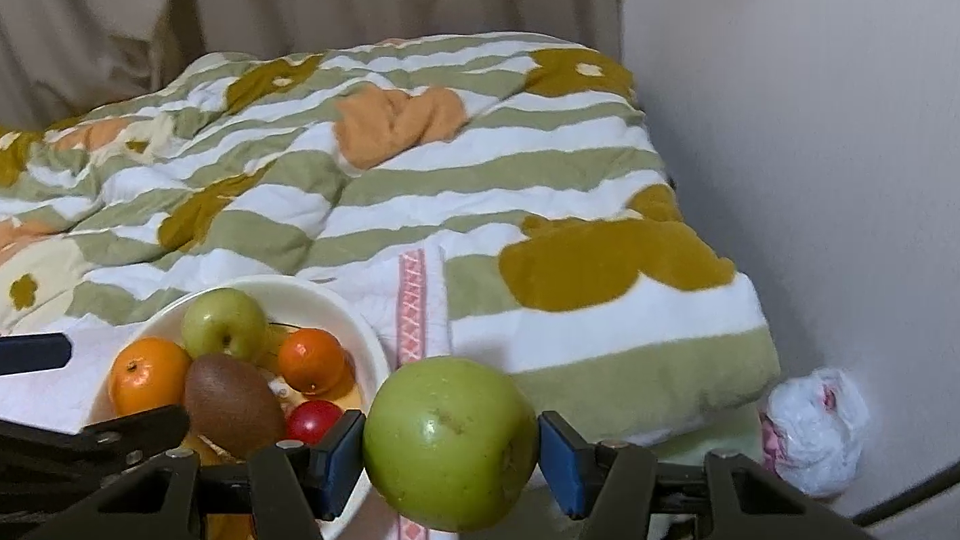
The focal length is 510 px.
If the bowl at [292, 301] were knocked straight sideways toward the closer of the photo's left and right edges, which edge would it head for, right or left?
Left.
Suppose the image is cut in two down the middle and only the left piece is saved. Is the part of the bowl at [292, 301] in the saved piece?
Yes.
